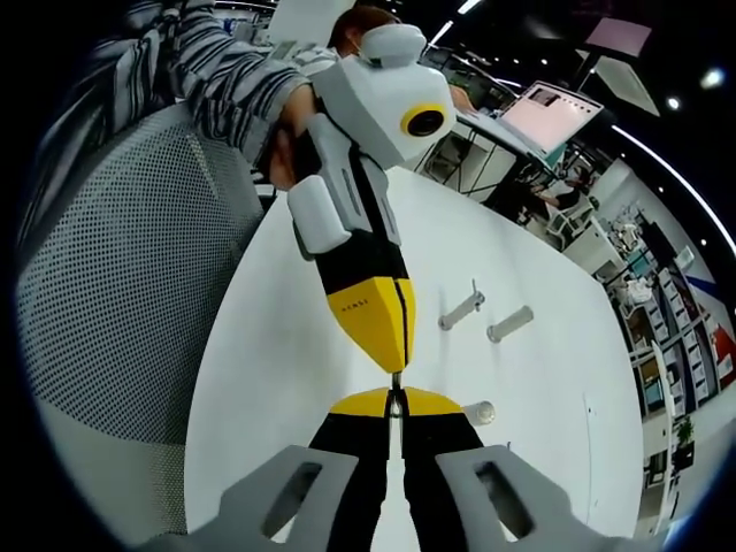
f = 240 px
From the viewpoint of this photo, point (x=251, y=265) is 219 mm away.
From the viewpoint of this photo, point (x=324, y=101) is 95 mm away.
From the viewpoint of this photo, point (x=282, y=84) is 101 mm away.
From the viewpoint of this photo, point (x=253, y=224) is 260 mm away.
From the viewpoint of this photo, point (x=311, y=270) is 245 mm away.
From the viewpoint of this photo, point (x=430, y=403) is 91 mm away.
The distance separating point (x=430, y=403) and point (x=253, y=224) is roughly 272 mm.
Along the camera's viewing axis, point (x=183, y=350) is 157 mm out.
